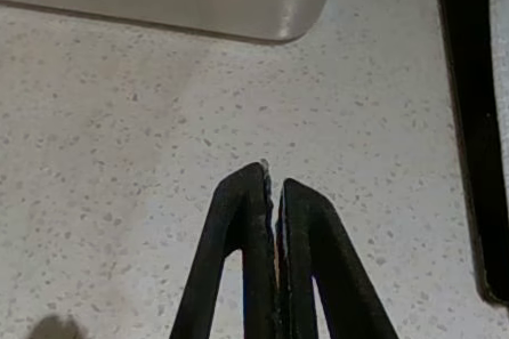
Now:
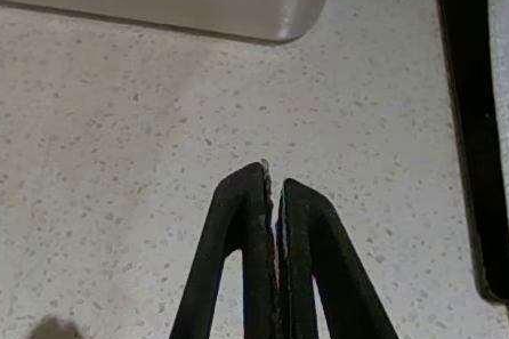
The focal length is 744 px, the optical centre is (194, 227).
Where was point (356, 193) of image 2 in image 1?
[357, 194]
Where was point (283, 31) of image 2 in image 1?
[283, 31]
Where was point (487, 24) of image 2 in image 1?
[489, 23]
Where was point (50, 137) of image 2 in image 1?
[49, 138]
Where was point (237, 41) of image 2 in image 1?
[237, 41]
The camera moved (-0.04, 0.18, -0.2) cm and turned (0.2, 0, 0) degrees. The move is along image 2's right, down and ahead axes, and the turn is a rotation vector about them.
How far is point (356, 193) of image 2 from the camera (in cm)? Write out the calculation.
In image 1: (357, 194)
Lens distortion: small
With the camera's turn undone = (357, 194) rotated by (-0.2, 0, 0) degrees = (357, 197)
Parallax in y = 197 - 193 = 4 px, too small to triangulate
Depth: about 36.3 cm
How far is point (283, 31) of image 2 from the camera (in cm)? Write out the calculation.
In image 1: (283, 31)
Lens distortion: small
With the camera's turn undone = (283, 31) rotated by (-0.2, 0, 0) degrees = (283, 34)
Parallax in y = 34 - 31 = 3 px, too small to triangulate
Depth: about 40.2 cm
